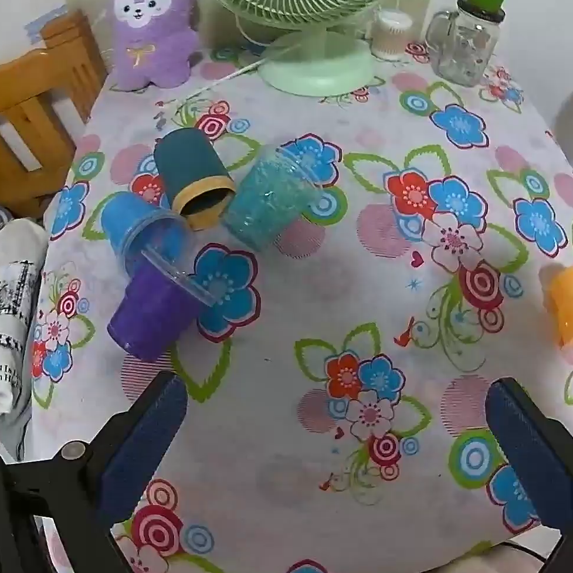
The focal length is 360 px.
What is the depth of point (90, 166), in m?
0.381
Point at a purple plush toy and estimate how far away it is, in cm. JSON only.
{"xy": [155, 40], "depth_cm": 37.8}
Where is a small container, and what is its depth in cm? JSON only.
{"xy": [162, 300], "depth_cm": 25.6}
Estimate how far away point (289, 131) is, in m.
0.420
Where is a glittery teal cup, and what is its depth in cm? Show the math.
Pixel: (276, 189)
Endpoints: (229, 231), (300, 164)
Size in pixels = sqrt((300 - 229)**2 + (231 - 164)**2) = 98 px
Real size ~ 8.7 cm
Distance from the camera = focal length * real size / size in pixels = 360 * 8.7 / 98 = 32.0 cm
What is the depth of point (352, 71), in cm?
46.0
